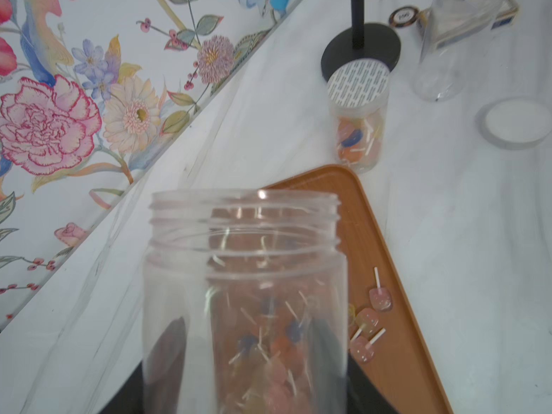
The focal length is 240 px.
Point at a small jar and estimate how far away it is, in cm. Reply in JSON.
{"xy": [358, 84], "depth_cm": 22.1}
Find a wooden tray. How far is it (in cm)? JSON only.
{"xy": [401, 369], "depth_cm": 22.6}
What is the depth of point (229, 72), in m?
0.52
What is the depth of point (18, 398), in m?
0.41
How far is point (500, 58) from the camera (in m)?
0.29
